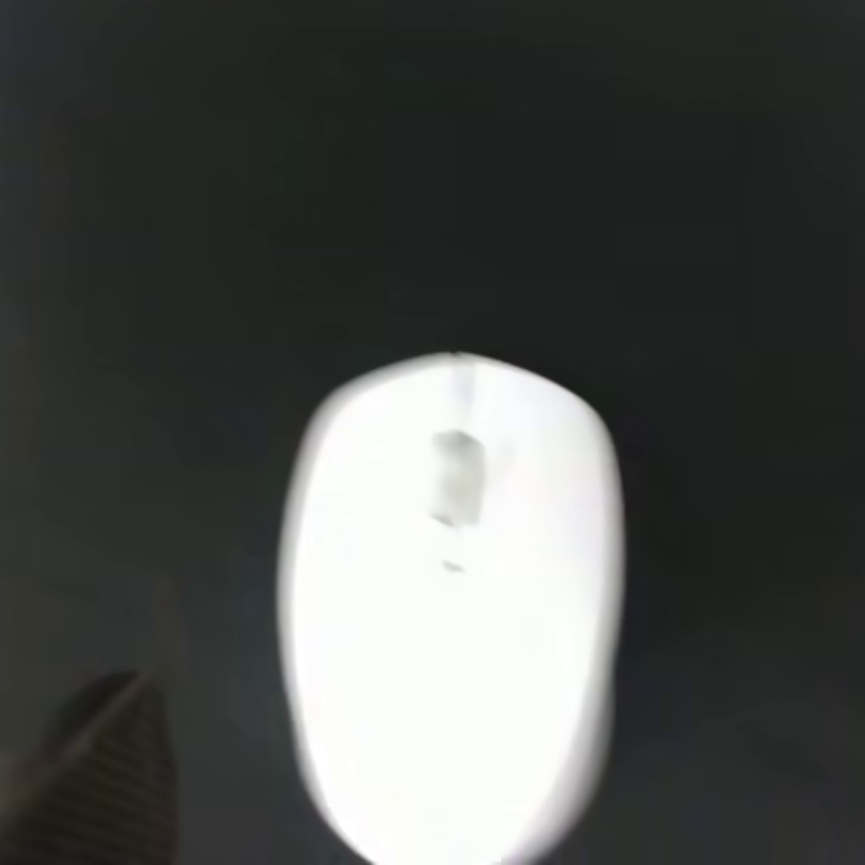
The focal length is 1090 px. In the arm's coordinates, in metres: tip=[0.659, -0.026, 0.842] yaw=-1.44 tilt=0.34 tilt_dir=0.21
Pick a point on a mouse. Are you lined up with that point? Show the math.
Mouse: at (451, 590)
Where the gripper would land: (514, 557)
Error right in the picture ≈ -0.013 m
Error up in the picture ≈ -0.006 m
Picture right, in the arm's axes = (cos(yaw), sin(yaw)) = (cos(-1.44), sin(-1.44)) = (0.130, -0.991)
Picture up, in the arm's axes = (-sin(yaw), cos(yaw)) = (0.991, 0.130)
Move = error right * picture right + error up * picture up = -0.013 * (0.130, -0.991) + (-0.006) * (0.991, 0.130) = (-0.008, 0.012) m
Goal = tip + move = (0.659, -0.026) + (-0.008, 0.012) = (0.651, -0.014) m
Distance to move = sqrt((-0.008)^2 + 0.012^2) = 0.014 m
Lined up (within 0.02 m)? 0.014 < 0.02, so yes
